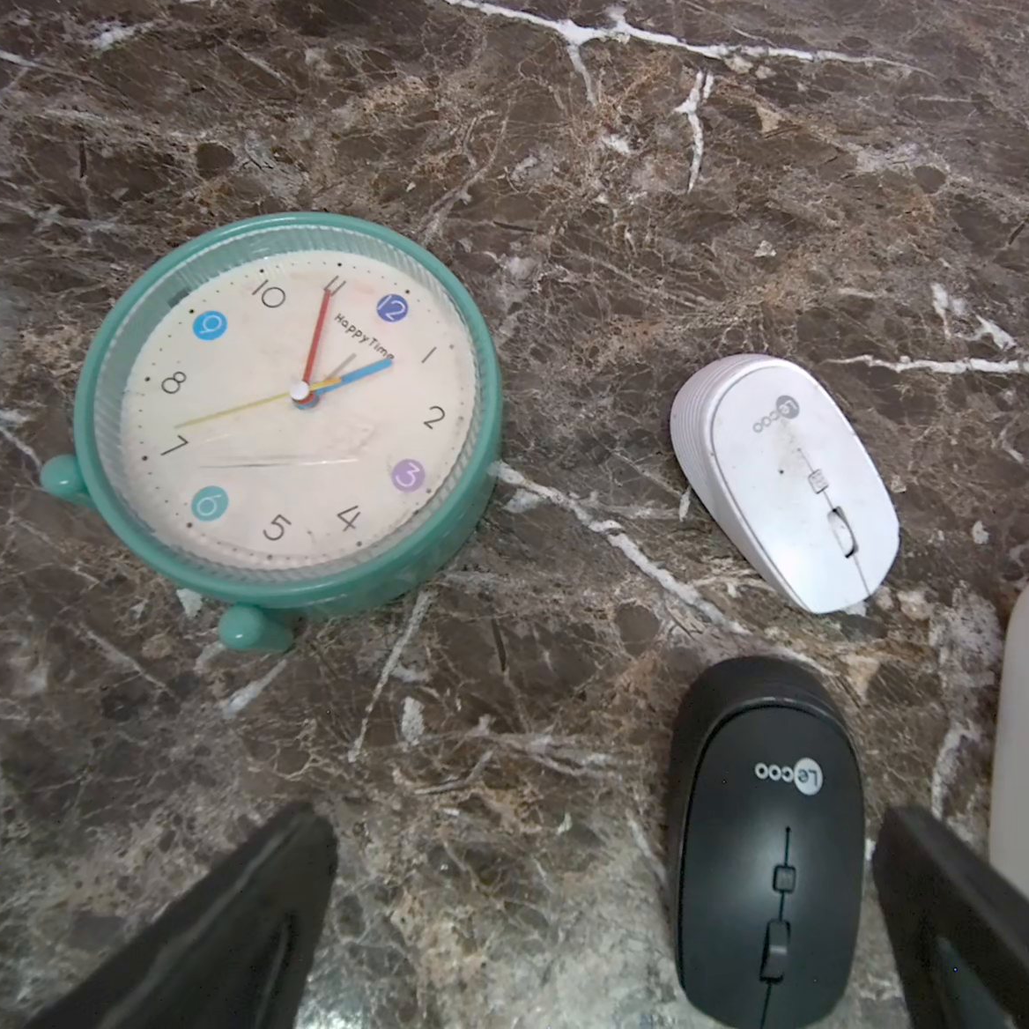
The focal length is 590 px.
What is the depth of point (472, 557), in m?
0.211
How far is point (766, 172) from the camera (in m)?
0.284
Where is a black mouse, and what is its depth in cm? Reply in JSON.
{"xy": [766, 788], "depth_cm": 17.2}
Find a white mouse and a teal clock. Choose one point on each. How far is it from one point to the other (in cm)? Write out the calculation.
White mouse: pixel (778, 469), depth ≈ 20.4 cm
Teal clock: pixel (285, 428), depth ≈ 18.7 cm
Gap in the image plane ≈ 16.1 cm
Depth gap = 20.4 - 18.7 = 1.7 cm
Total distance = √(gap in the image plane² + depth gap²) = √(16.1² + 1.7²) = 16.2 cm
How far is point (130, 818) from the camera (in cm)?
17.7
